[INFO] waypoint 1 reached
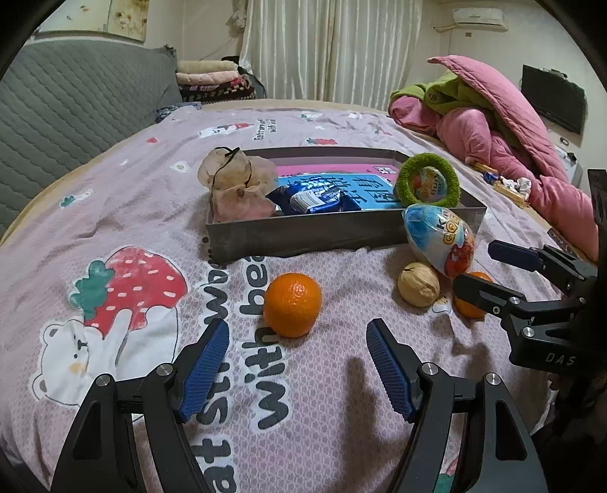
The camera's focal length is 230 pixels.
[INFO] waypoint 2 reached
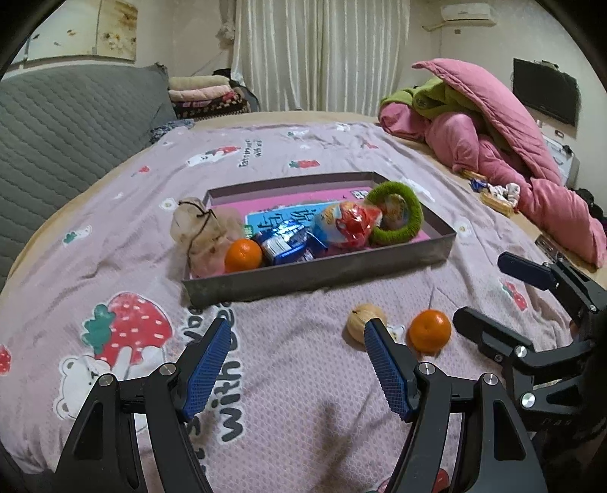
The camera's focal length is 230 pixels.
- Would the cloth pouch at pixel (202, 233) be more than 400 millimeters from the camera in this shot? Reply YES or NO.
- NO
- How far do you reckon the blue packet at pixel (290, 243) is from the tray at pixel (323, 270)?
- About 45 millimeters
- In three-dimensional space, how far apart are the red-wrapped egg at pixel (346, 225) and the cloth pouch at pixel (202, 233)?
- About 141 millimeters
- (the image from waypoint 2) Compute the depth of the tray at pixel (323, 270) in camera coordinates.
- About 210 millimeters
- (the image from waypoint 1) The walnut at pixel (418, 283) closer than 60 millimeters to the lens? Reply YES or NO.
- NO
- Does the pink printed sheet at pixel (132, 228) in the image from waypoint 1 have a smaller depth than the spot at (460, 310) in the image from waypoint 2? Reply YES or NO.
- NO
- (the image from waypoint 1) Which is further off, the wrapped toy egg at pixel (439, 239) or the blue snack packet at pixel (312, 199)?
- The blue snack packet
